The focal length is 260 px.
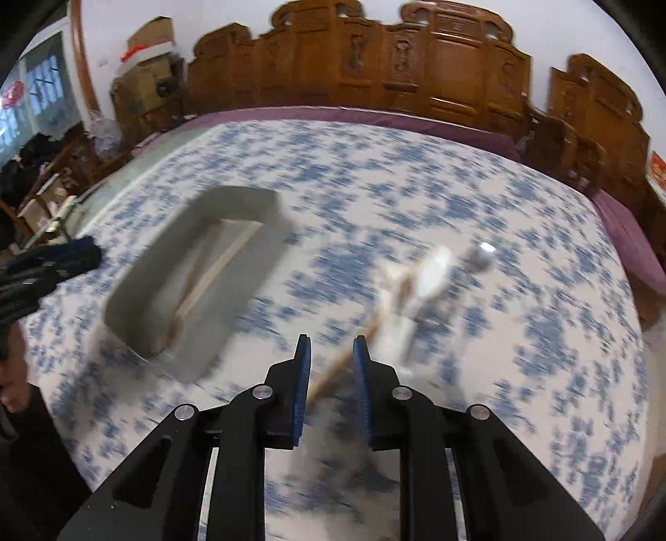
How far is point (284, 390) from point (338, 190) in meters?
0.31

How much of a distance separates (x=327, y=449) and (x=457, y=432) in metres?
0.13

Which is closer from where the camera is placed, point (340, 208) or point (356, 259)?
point (356, 259)

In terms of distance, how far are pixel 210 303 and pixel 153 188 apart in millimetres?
396

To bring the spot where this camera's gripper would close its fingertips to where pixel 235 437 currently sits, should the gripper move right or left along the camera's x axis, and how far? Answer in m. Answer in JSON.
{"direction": "left", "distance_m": 0.027}

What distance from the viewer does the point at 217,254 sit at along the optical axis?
28.0 centimetres

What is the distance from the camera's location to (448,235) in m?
0.28

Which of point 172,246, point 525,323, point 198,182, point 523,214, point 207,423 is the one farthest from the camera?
point 198,182

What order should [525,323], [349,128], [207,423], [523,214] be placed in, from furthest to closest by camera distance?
[349,128] → [523,214] → [525,323] → [207,423]

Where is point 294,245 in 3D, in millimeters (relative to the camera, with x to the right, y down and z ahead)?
(-41, -39, 280)

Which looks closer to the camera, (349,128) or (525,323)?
(525,323)

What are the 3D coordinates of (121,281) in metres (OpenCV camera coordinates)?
(-0.213, 0.001, 0.195)

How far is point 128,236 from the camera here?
1.088 ft

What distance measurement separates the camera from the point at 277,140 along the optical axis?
497 millimetres

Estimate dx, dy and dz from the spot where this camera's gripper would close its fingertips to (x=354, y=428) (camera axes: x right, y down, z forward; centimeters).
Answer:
(1.6, 7.0, 3.5)

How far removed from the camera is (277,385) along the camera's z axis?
0.08 m

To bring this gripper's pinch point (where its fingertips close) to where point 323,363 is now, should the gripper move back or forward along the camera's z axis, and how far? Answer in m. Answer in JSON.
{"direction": "forward", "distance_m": 0.068}

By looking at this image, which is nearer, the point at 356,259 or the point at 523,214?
the point at 356,259

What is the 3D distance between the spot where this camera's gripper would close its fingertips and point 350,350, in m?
0.08

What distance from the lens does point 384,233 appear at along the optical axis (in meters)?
0.28

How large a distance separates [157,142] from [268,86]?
760 mm

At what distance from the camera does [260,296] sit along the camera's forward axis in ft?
0.79

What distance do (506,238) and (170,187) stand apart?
0.58 m

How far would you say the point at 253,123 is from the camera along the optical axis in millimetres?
609

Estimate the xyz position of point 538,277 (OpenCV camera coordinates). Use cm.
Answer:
(24.6, -0.4, 23.1)

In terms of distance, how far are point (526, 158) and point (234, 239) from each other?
0.97 m

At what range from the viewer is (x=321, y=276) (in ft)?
0.83
